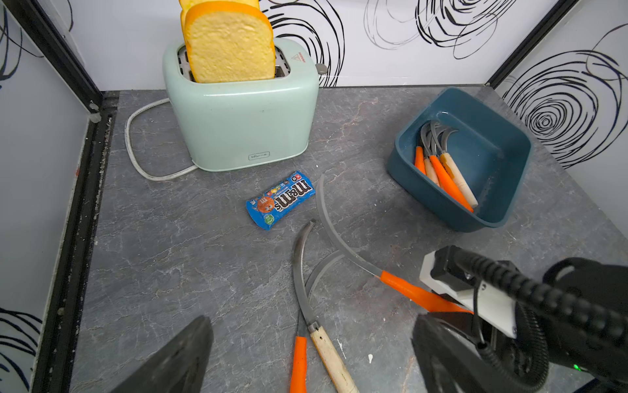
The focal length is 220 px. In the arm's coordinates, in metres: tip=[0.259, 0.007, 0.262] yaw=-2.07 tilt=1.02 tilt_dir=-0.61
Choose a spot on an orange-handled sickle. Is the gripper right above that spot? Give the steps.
Orange-handled sickle: pixel (299, 363)
Spot straight below the gripper: (279, 333)
Error right in the picture ≈ 0.028 m
Error up in the picture ≈ -0.033 m
Picture right, in the arm's axes = (cos(yaw), sin(yaw)) = (cos(-2.07), sin(-2.07)) = (-0.479, -0.878)
Picture up, in the arm's axes = (-sin(yaw), cos(yaw)) = (0.878, -0.479)
Move = error right × picture right + error up × picture up = 0.028 × (-0.479, -0.878) + (-0.033) × (0.878, -0.479) = (-0.042, -0.009) m
Target = tip + move = (0.259, 0.007) + (-0.042, -0.009) = (0.217, -0.002) m
Length of the move = √((-0.042)² + (-0.009)²) = 0.043 m
Lined up (within 0.02 m)? 0.043 ≥ 0.02, so no
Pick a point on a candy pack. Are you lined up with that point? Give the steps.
Candy pack: pixel (286, 195)
Spot straight below the gripper: (279, 333)
Error right in the picture ≈ -0.003 m
Error up in the picture ≈ 0.204 m
Picture right, in the arm's axes = (cos(yaw), sin(yaw)) = (cos(-2.07), sin(-2.07)) = (-0.479, -0.878)
Picture up, in the arm's axes = (-sin(yaw), cos(yaw)) = (0.878, -0.479)
Move = error right × picture right + error up × picture up = -0.003 × (-0.479, -0.878) + 0.204 × (0.878, -0.479) = (0.181, -0.095) m
Target = tip + move = (0.259, 0.007) + (0.181, -0.095) = (0.440, -0.088) m
Length of the move = √(0.181² + (-0.095)²) = 0.204 m
Lined up (within 0.02 m)? 0.204 ≥ 0.02, so no
